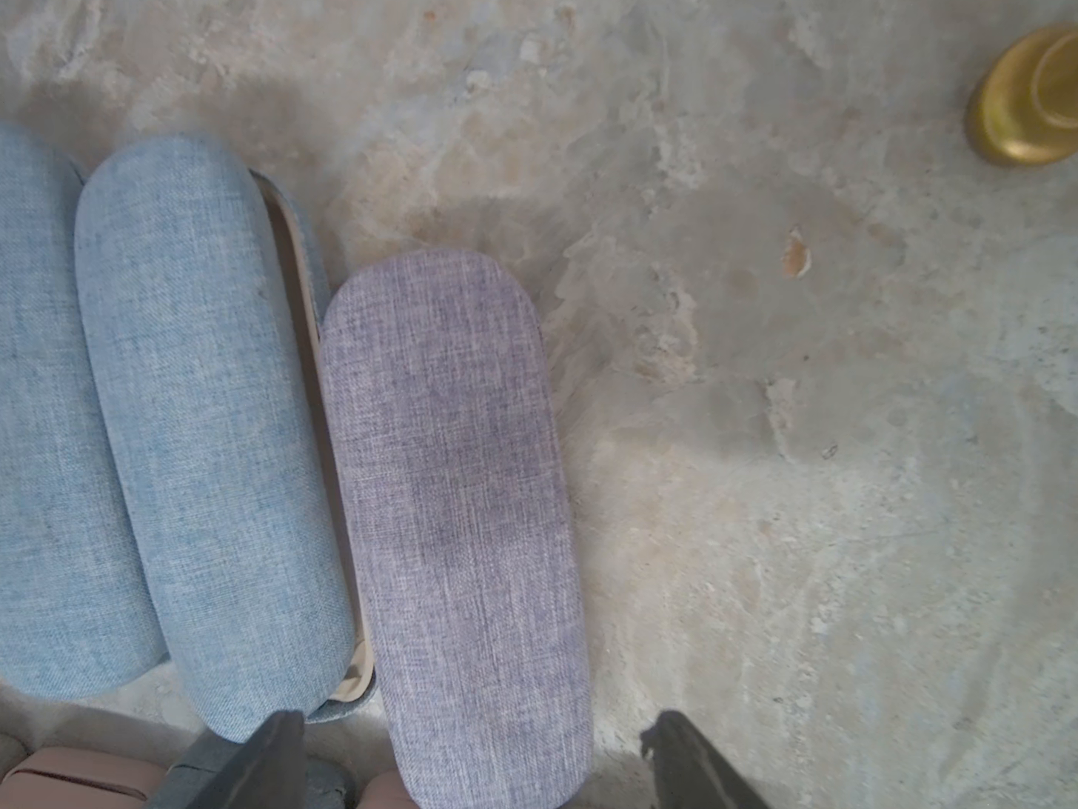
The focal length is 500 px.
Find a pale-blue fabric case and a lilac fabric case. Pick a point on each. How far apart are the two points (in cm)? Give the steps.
Pale-blue fabric case: at (215, 438), depth ≈ 13.3 cm
Lilac fabric case: at (452, 515), depth ≈ 13.1 cm
Offset in the image plane ≈ 6.6 cm
Depth offset = 13.3 - 13.1 = 0.2 cm
Total distance = sqrt(offset in the image plane^2 + depth offset^2) = sqrt(6.6^2 + 0.2^2) = 6.6 cm
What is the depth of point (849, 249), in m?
0.141
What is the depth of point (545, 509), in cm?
13.4
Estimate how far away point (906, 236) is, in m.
0.139
